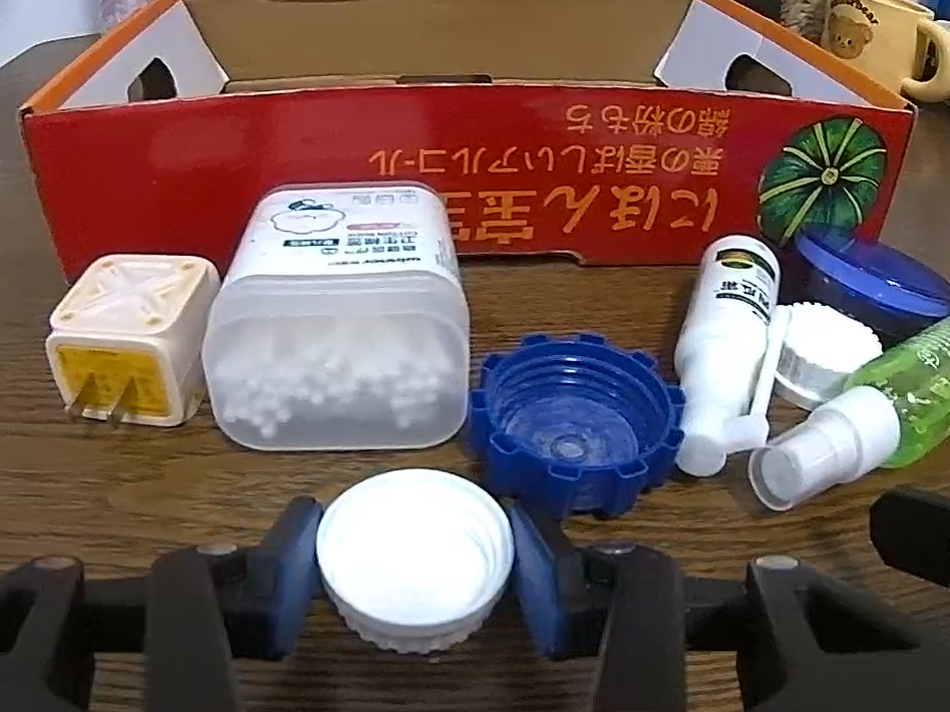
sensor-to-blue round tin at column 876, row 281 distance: 22 centimetres
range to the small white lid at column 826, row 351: 21 centimetres
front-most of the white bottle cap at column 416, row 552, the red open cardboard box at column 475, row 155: the white bottle cap
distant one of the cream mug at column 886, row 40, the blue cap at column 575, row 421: the cream mug
